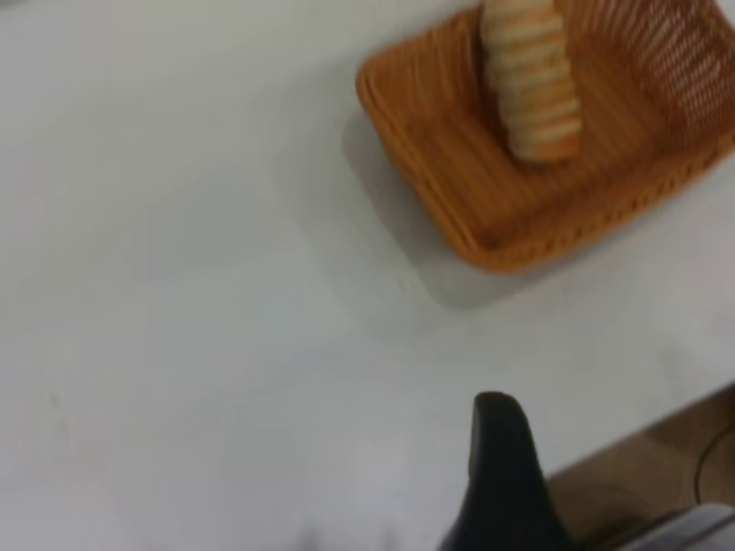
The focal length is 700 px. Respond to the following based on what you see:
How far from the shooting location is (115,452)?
0.501m

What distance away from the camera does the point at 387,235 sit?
57.2cm

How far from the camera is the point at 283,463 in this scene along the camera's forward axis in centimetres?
50.7

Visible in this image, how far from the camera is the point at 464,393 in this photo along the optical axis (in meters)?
0.536

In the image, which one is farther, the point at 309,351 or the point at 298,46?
the point at 298,46

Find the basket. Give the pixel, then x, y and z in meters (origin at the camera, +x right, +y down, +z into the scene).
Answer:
(459, 150), at (0.071, -0.112, 0.592)

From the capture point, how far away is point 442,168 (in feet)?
1.928

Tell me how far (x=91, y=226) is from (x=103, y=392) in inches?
5.20

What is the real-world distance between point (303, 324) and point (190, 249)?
0.355 feet

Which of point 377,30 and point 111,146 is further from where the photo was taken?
point 377,30

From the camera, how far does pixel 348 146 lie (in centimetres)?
59.6

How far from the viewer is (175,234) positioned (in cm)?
55.7

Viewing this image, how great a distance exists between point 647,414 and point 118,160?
18.22 inches

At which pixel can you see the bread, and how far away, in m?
(534, 82), 0.531 m

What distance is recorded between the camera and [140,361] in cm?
52.3

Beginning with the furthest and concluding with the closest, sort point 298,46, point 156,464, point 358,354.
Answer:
point 298,46 > point 358,354 > point 156,464

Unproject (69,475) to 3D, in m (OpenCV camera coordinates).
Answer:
(-0.212, 0.134, 0.493)

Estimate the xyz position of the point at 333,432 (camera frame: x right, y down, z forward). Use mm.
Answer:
(-31, 109, 517)

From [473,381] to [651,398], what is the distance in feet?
0.455
